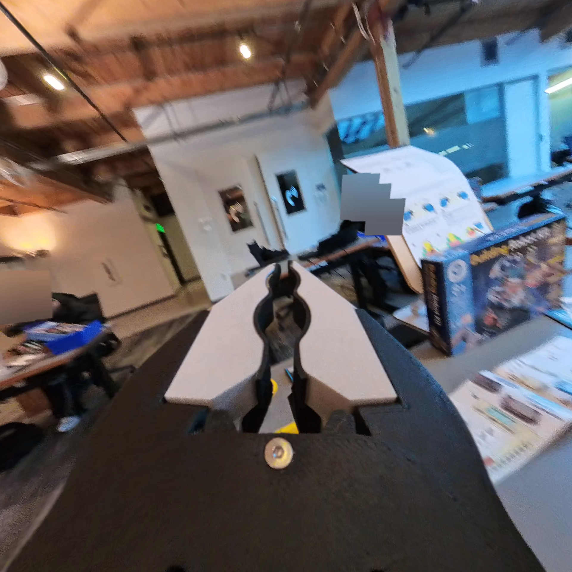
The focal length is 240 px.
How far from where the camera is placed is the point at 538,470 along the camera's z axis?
0.991 feet

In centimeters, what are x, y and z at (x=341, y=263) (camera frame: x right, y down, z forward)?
(44.4, -18.0, 191.9)

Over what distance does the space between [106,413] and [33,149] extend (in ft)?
19.104

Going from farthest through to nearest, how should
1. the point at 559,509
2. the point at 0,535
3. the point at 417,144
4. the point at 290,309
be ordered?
the point at 417,144, the point at 290,309, the point at 0,535, the point at 559,509

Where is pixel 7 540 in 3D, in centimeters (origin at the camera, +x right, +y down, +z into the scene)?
(-141.6, 129.7, 122.2)

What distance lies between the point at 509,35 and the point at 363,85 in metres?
3.295

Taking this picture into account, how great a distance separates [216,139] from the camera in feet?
13.725

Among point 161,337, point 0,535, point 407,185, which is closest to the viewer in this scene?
point 407,185

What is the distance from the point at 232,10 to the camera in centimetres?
235.7

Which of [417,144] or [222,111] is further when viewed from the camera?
[417,144]

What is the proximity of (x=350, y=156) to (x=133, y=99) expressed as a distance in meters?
3.524

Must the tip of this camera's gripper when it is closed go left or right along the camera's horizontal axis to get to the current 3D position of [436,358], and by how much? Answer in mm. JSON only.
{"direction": "right", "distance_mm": 336}

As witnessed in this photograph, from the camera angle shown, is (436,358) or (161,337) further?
(161,337)

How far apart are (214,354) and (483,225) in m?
0.830

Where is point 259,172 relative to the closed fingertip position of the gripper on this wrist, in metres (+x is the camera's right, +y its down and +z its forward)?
(-0.501, -2.101, 4.314)

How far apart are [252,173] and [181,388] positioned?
4.892 metres

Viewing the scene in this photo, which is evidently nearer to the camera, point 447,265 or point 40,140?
point 447,265

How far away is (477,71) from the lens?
461.4 centimetres

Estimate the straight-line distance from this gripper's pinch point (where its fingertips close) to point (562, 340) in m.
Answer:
0.653

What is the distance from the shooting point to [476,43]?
14.773 feet

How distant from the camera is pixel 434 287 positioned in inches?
19.59

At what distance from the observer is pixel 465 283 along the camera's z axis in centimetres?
48.6

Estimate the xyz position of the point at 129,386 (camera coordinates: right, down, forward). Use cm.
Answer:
(-4.4, 2.8, 6.8)

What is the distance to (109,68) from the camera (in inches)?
115.39

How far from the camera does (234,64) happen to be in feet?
11.604

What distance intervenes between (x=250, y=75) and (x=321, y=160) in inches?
71.17

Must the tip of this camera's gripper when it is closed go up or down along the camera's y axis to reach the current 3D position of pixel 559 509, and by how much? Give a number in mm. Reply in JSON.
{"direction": "down", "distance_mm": 261}
